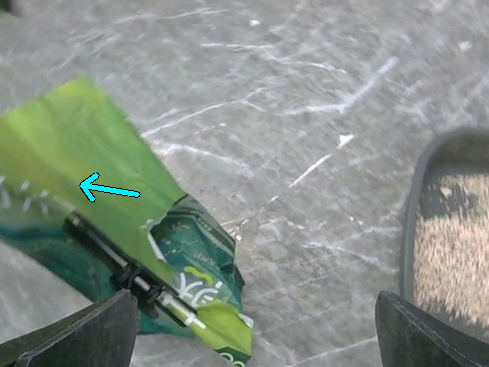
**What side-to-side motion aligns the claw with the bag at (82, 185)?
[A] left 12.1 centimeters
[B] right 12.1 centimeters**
A

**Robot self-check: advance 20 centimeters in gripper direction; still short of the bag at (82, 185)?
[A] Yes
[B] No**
B

